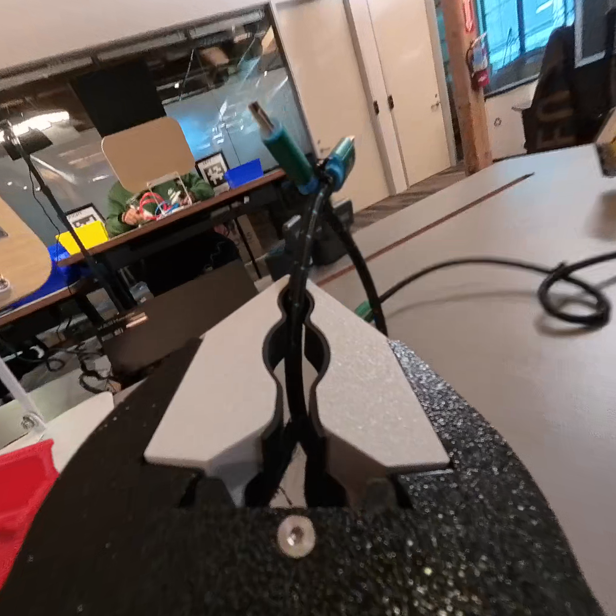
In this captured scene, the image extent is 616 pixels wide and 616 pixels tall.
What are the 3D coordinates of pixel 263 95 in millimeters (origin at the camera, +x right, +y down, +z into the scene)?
(-526, -2422, 3673)

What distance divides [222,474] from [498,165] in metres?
0.927

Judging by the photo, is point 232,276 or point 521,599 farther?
point 232,276

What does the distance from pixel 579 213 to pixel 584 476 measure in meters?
0.370

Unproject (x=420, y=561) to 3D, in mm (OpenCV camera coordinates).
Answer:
(16, 37, 48)

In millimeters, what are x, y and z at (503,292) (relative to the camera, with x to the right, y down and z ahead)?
(178, -15, 307)

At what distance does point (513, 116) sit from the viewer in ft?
12.662

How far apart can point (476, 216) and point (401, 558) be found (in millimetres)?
555

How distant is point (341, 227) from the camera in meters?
0.149

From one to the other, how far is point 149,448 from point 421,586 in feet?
0.173

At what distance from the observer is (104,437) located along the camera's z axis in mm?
66

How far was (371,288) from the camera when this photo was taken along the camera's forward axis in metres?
0.165

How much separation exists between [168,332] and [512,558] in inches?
20.33

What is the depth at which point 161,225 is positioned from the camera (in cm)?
146.5

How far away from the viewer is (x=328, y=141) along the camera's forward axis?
4.102 m

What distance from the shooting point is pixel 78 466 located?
60mm

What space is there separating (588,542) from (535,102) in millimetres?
2228

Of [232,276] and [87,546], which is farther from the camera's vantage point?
[232,276]

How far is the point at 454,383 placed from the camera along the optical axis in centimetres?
22.7

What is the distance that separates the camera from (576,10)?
4.736 feet
